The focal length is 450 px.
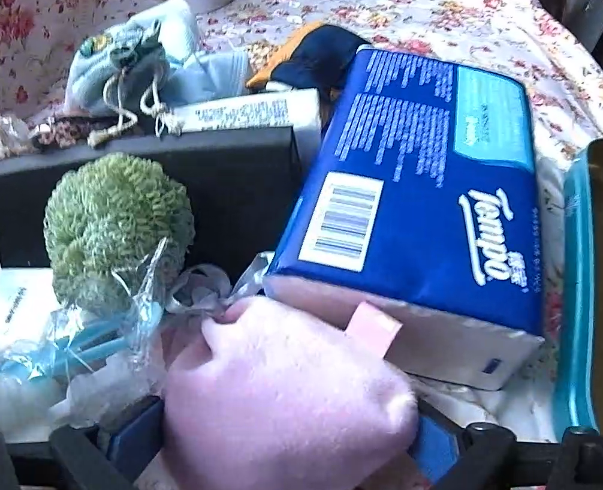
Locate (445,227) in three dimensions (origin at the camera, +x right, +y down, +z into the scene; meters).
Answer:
(0.051, -0.007, 0.153)

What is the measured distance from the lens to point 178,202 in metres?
0.16

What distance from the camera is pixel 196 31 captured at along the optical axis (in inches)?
11.74

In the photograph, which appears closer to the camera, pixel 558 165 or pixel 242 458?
pixel 242 458

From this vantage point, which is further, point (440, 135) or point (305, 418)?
point (440, 135)

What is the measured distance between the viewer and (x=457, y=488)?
0.06 metres

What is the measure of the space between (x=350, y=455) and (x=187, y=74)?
22.6cm

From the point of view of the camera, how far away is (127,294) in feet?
0.48

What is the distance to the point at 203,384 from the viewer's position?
116 mm

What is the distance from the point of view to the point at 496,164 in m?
0.17

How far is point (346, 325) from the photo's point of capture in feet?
0.53

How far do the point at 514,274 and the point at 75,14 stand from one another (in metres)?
0.47

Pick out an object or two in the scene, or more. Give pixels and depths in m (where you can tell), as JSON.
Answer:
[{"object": "soft pink pouch", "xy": [286, 415], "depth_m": 0.111}, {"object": "blue Tempo tissue pack", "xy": [424, 187], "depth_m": 0.164}, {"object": "crinkly clear bag", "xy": [47, 373]}, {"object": "green knitted ball", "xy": [118, 229], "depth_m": 0.146}]

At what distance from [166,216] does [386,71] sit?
0.13m

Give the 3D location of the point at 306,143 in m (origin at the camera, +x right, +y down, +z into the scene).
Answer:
(0.003, -0.048, 0.207)

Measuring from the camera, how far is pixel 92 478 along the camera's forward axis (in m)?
0.06

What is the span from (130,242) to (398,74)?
0.15m

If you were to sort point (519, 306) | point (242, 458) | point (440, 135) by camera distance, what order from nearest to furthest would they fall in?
point (242, 458), point (519, 306), point (440, 135)
